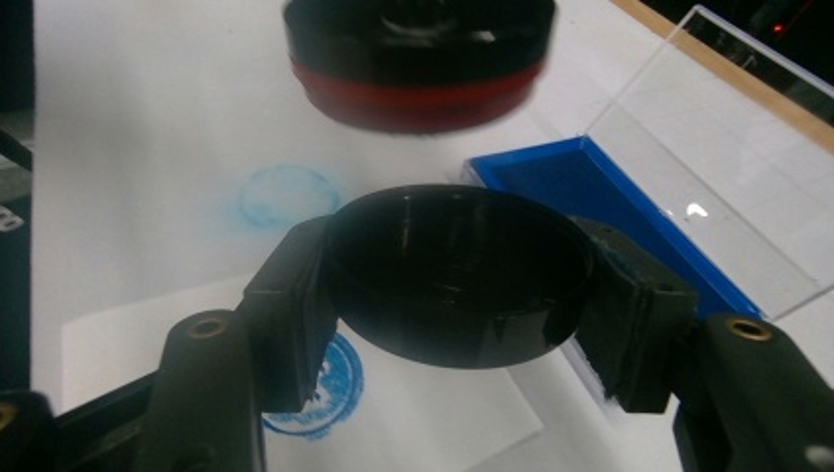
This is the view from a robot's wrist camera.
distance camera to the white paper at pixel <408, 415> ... 157 mm.
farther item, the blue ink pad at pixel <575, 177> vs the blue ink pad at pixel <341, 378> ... The blue ink pad at pixel <575, 177>.
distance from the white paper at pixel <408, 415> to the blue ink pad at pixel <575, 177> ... 154 mm.
